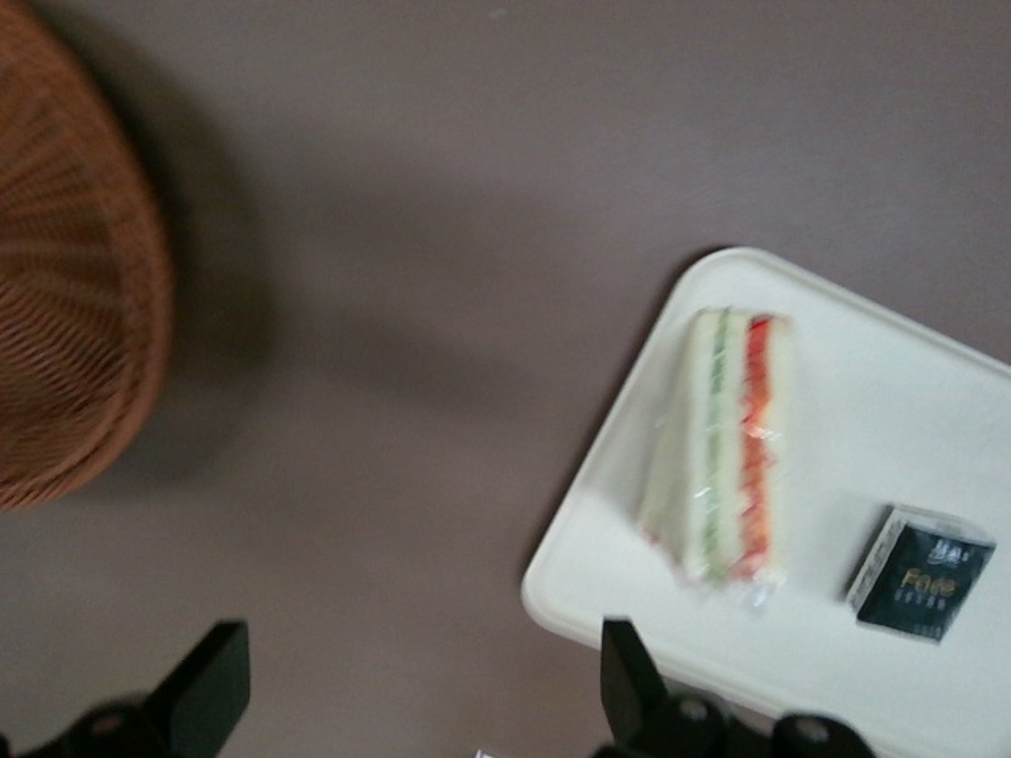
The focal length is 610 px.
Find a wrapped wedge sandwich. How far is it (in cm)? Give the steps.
Position in the image: (722, 447)
Edge pixels: (707, 586), (722, 309)
Size in the image = sqrt((722 - 707)^2 + (586 - 309)^2) = 277 px
True size ≈ 14.8 cm
Depth = focal length * true size / size in the image = 610 * 14.8 / 277 = 32.6 cm
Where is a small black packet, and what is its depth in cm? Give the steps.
Position in the image: (920, 574)
Edge pixels: (888, 629), (950, 517)
Size in the image = sqrt((950 - 888)^2 + (629 - 517)^2) = 128 px
True size ≈ 8.0 cm
Depth = focal length * true size / size in the image = 610 * 8.0 / 128 = 38.1 cm
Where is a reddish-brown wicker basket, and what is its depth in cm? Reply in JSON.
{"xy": [71, 302], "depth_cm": 34.9}
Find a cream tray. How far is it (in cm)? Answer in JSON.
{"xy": [822, 634], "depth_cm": 40.8}
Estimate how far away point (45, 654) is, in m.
0.454
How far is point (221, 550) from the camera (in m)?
0.415
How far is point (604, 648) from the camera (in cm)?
13.8
